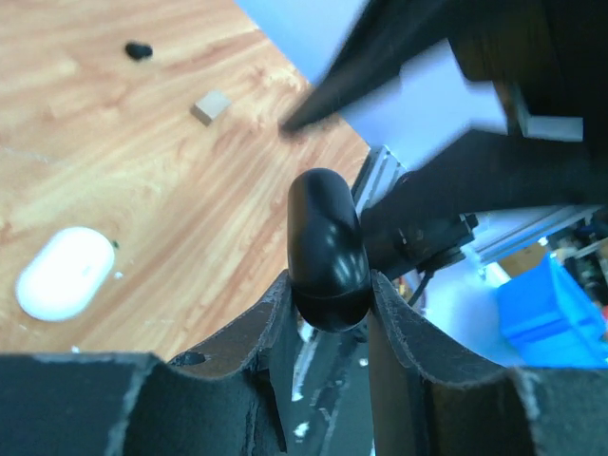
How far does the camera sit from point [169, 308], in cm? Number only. 32.1
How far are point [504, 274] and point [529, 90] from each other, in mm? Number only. 784
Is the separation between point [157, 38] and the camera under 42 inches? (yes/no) Yes.
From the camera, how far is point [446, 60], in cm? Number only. 63.3
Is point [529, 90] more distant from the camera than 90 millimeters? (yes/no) Yes.
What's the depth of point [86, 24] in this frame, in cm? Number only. 41.4
